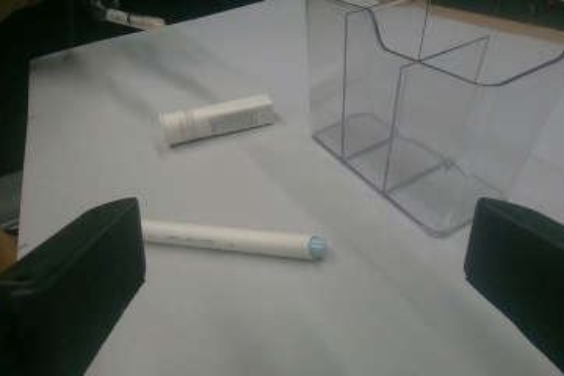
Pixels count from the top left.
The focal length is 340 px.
**longest dimension the short white tube seen at 218,119
Measure in cm.**
8.7

**Measure the width of the short white tube seen at 218,119 from the image. Measure in cm.**
2.4

**When you look at this picture and think about how far things are from the camera, which would you say is nearer, the short white tube seen at 218,119 or the long white marker seen at 237,238?**
long white marker

